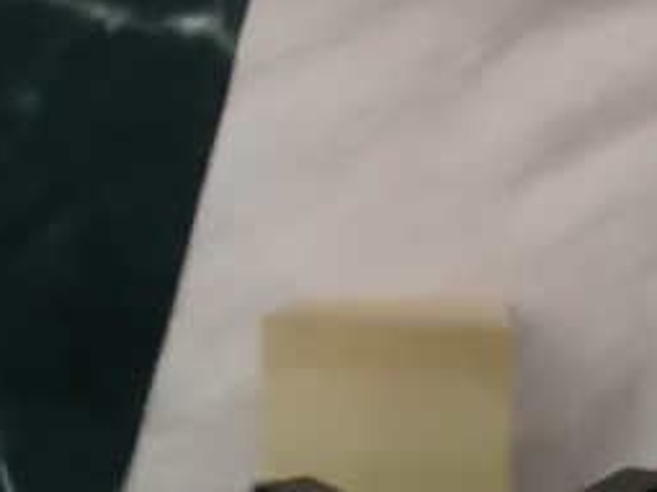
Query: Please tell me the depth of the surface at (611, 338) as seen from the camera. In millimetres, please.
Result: 331 mm, roughly.
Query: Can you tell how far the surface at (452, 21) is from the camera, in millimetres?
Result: 333 mm or so.
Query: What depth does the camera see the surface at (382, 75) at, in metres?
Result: 0.337 m from the camera.
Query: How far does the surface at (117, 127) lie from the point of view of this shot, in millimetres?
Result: It's roughly 348 mm from the lens.
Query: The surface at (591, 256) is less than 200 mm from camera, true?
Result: no
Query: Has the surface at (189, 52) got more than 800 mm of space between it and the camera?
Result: no
